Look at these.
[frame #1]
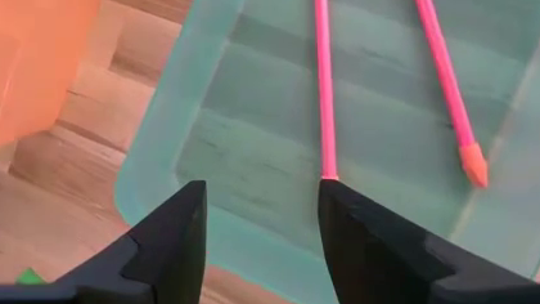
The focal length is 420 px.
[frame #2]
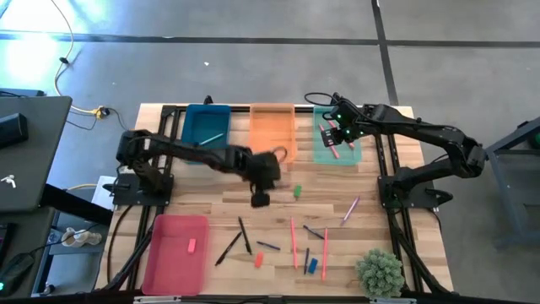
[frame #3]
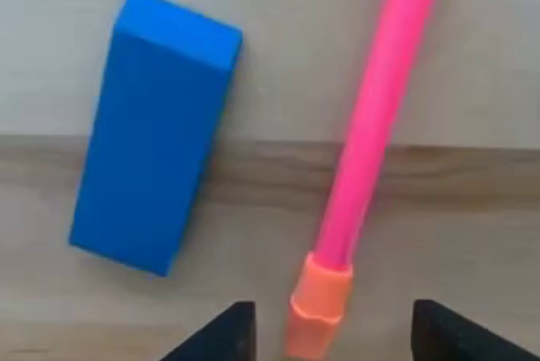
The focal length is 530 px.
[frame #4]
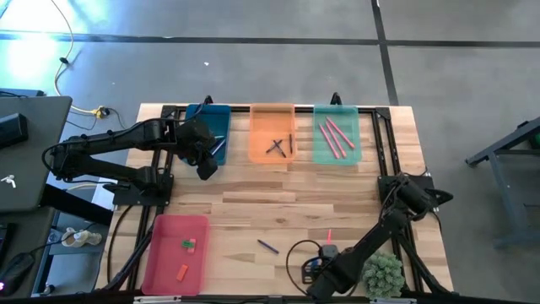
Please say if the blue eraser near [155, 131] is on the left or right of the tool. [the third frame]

left

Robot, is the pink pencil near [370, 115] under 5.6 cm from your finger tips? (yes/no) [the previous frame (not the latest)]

yes

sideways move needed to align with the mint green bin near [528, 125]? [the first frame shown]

right by 16.2 cm

